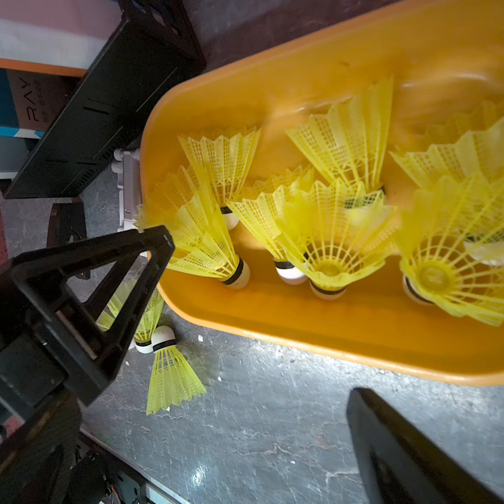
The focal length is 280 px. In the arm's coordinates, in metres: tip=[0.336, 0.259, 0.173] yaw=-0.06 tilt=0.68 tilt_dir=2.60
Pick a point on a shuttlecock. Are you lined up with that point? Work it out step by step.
Shuttlecock: at (342, 137)
Going straight down, the gripper lands at: (321, 297)
Offset right in the picture: about 0.011 m
Offset up in the picture: about 0.097 m
Picture right, in the arm's axes = (cos(yaw), sin(yaw)) = (cos(-0.06), sin(-0.06)) = (0.998, -0.060)
Picture up, in the arm's axes = (-sin(yaw), cos(yaw)) = (0.060, 0.998)
Move = offset right * picture right + offset up * picture up = 0.011 * (0.998, -0.060) + 0.097 * (0.060, 0.998) = (0.017, 0.096) m
New position = tip + move = (0.336, 0.259) + (0.017, 0.096) = (0.353, 0.355) m
Distance to move = sqrt(0.017^2 + 0.096^2) = 0.097 m
Lined up (within 0.02 m)? 0.097 >= 0.02, so no
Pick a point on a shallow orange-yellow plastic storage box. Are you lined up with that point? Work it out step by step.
Shallow orange-yellow plastic storage box: at (459, 51)
Going straight down, the gripper lands at: (321, 297)
Offset right in the picture: about 0.059 m
Offset up in the picture: about 0.135 m
Picture right, in the arm's axes = (cos(yaw), sin(yaw)) = (cos(-0.06), sin(-0.06)) = (0.998, -0.060)
Picture up, in the arm's axes = (-sin(yaw), cos(yaw)) = (0.060, 0.998)
Move = offset right * picture right + offset up * picture up = 0.059 * (0.998, -0.060) + 0.135 * (0.060, 0.998) = (0.067, 0.131) m
New position = tip + move = (0.336, 0.259) + (0.067, 0.131) = (0.403, 0.390) m
Distance to move = sqrt(0.067^2 + 0.131^2) = 0.147 m
Lined up (within 0.02 m)? 0.147 >= 0.02, so no
